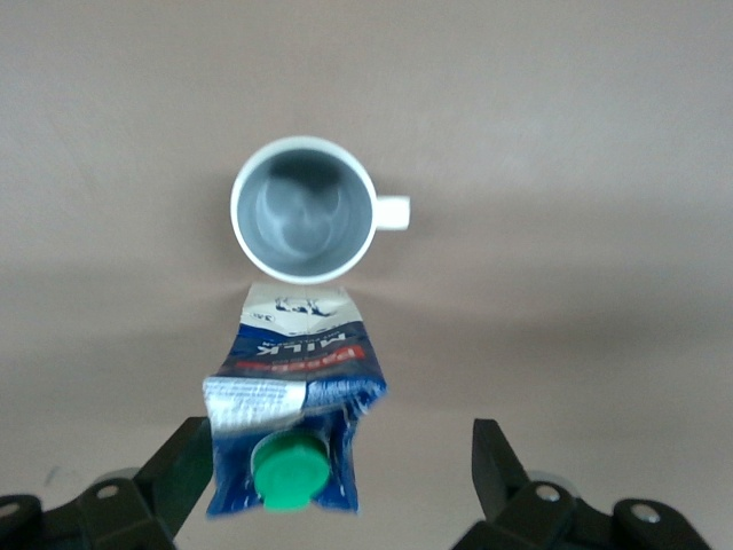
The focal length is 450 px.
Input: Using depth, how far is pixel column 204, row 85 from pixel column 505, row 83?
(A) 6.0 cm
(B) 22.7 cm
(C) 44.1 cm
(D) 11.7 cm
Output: B
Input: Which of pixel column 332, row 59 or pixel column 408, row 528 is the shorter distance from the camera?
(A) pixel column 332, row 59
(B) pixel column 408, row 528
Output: A
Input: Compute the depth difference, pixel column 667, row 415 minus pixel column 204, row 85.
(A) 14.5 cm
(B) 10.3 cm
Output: B
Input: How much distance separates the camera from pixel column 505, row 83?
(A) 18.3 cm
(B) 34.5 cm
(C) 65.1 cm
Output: B
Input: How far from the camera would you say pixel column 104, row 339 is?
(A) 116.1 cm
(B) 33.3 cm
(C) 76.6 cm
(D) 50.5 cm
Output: B
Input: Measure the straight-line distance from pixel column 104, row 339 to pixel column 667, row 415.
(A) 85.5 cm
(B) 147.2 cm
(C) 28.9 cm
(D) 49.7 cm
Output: D
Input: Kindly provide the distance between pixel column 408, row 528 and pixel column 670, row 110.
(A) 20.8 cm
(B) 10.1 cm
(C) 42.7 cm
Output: C
